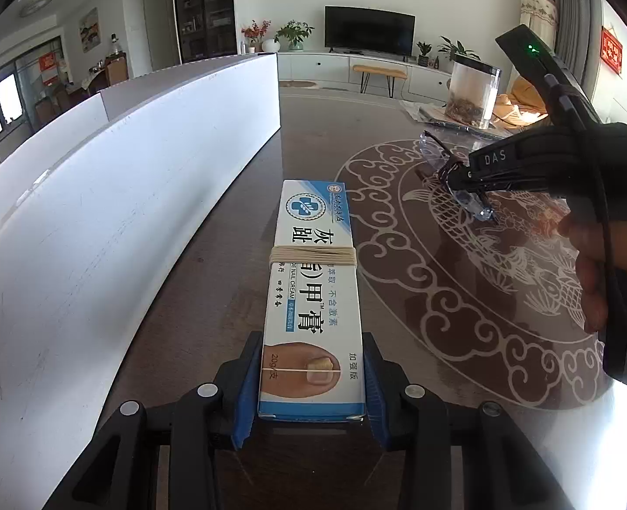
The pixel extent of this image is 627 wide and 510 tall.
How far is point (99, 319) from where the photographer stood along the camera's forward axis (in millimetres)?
99

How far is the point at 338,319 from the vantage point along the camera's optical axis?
11.3 centimetres

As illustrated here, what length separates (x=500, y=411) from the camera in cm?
5.7

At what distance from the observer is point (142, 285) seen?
132 millimetres

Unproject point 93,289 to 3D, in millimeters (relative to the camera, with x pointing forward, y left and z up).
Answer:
(95, 104, -15)

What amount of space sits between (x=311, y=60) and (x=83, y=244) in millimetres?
2902

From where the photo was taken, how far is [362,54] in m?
2.156

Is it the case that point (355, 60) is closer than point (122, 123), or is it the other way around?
point (122, 123)

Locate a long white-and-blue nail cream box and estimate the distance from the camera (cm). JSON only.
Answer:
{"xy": [313, 275], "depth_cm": 12.7}

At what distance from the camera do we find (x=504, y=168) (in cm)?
11.4

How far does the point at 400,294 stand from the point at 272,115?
0.250m

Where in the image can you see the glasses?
[433, 150]

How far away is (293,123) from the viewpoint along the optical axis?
1.078 feet

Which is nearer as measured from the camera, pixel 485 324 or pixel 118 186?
pixel 118 186

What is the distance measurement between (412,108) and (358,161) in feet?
0.838

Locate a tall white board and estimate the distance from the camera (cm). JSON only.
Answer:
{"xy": [97, 231], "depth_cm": 9.4}

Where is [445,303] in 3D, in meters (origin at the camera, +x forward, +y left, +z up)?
(0.147, -0.080, -0.029)

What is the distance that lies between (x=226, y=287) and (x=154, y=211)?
63mm

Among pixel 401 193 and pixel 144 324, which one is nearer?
pixel 144 324

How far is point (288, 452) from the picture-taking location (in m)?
0.094
